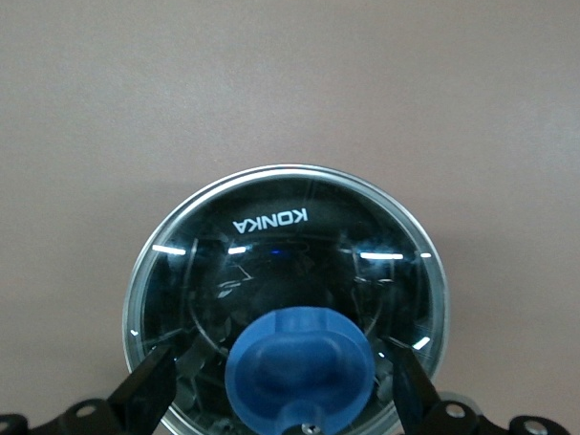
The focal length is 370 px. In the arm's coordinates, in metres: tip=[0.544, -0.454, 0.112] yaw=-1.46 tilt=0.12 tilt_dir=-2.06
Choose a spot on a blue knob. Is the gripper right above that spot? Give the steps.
Blue knob: pixel (298, 374)
Where the gripper would land: (285, 355)
Error right in the picture ≈ 0.005 m
Error up in the picture ≈ -0.005 m
Picture right, in the arm's axes = (cos(yaw), sin(yaw)) = (cos(-1.46), sin(-1.46)) = (0.111, -0.994)
Picture up, in the arm's axes = (-sin(yaw), cos(yaw)) = (0.994, 0.111)
Move = error right × picture right + error up × picture up = 0.005 × (0.111, -0.994) + (-0.005) × (0.994, 0.111) = (-0.004, -0.006) m
Target = tip + move = (0.544, -0.454) + (-0.004, -0.006) = (0.540, -0.460) m
Distance to move = √((-0.004)² + (-0.006)²) = 0.007 m
Lined up (within 0.02 m)? 0.007 < 0.02, so yes
